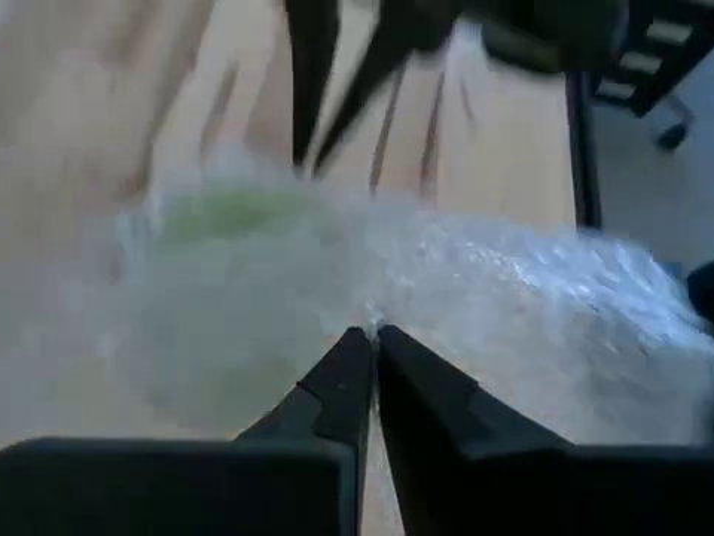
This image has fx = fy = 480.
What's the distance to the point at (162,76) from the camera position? Depth: 0.330 meters.
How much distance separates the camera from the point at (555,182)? 0.345 meters from the camera.
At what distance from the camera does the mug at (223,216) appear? The depth is 0.290 meters.
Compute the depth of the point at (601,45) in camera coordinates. That's 0.193 meters.
